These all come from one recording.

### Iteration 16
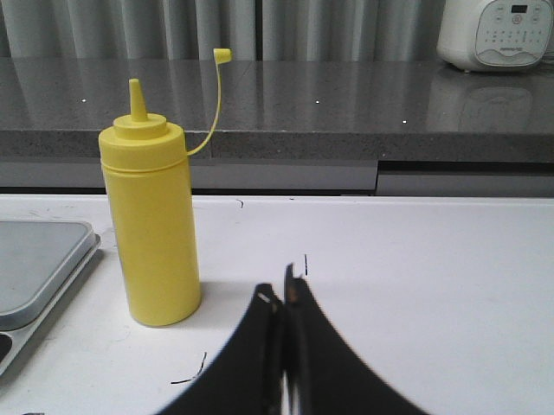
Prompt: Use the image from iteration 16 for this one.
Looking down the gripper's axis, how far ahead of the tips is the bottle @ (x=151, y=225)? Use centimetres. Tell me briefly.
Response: That'd be 19.5 centimeters.


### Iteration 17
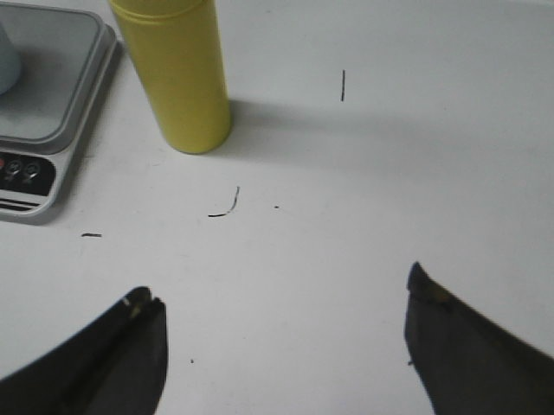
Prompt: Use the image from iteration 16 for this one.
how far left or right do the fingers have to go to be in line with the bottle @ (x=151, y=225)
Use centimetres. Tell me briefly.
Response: About 9.7 centimeters left.

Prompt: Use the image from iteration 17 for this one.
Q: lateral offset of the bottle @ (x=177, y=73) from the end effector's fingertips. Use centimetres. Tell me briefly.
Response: Around 6.8 centimeters left.

